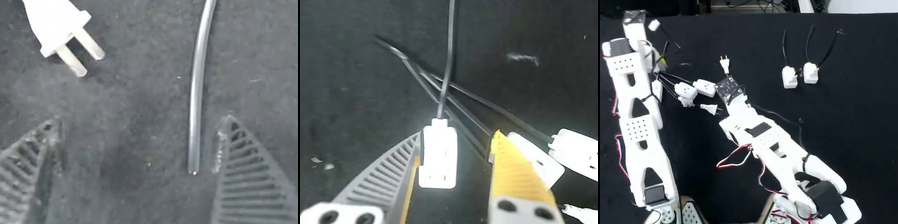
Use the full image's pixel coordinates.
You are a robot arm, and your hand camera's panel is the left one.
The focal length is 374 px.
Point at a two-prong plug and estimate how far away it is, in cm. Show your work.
Position in the image: (54, 22)
Edge pixels: (30, 26), (73, 5)
Size in pixels = √((73 − 30)² + (26 − 5)²) = 48 px
Physical size ≈ 2.0 cm
Depth = focal length × physical size / size in pixels = 374 × 2.0 / 48 = 15.6 cm
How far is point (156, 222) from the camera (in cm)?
15.0
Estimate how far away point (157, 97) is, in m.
0.16
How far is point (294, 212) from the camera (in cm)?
9.1
